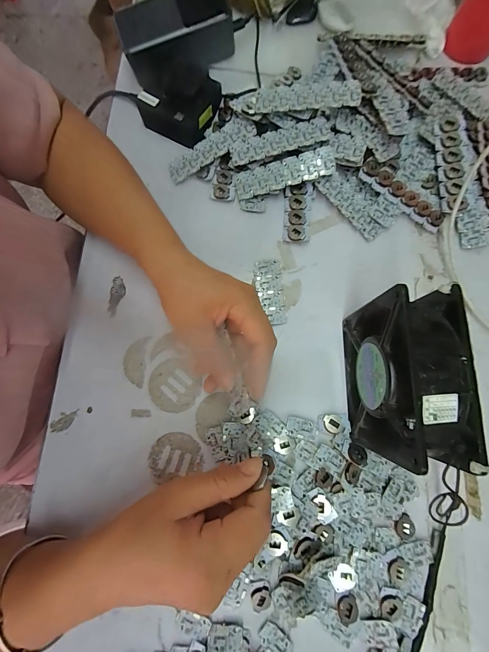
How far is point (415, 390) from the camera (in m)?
0.208
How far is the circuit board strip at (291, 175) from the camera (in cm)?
31.5
